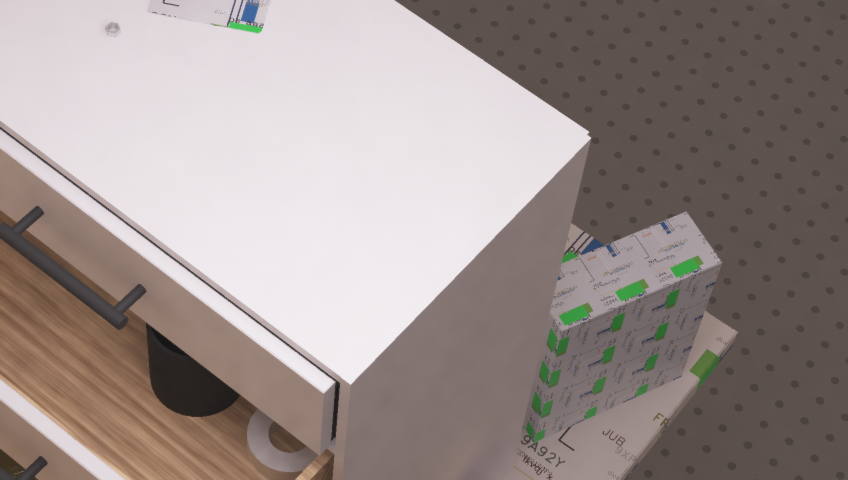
How far would I have to move to get from the box at column 621, row 323 to the spot at pixel column 249, row 28 in a straight line, in cm? Number only.
Answer:
48
Farther one, the box at column 621, row 323 or the spot at pixel column 249, row 28?
Answer:
box at column 621, row 323
Are the camera and the spot at pixel column 829, row 11 separated by more than 600 cm? (Y/N)
Answer:
N
Where along the depth axis is the spot at pixel column 34, row 119, counting from the camera, in cm? Number only.
Answer:
147
